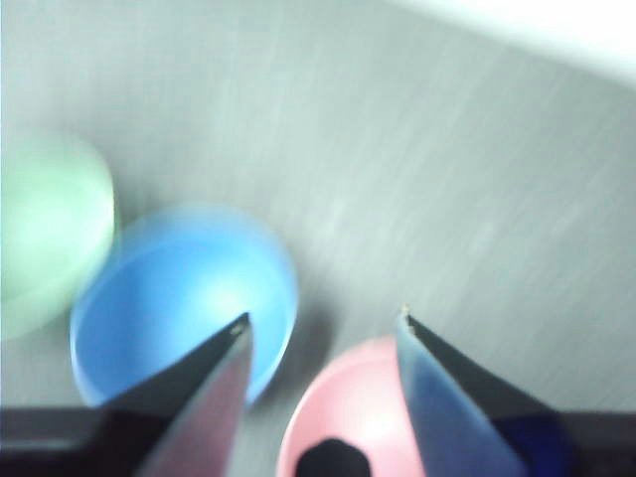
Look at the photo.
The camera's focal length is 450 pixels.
Prompt: Which way should the camera turn, left or right, for the green bowl located at (58,198) to still be visible after whatever is at the centre of the current view has left the frame?
Response: Left.

Prompt: With the camera held level facing north, which way from centre lies the green bowl located at (58,198), east or west?
Response: West.

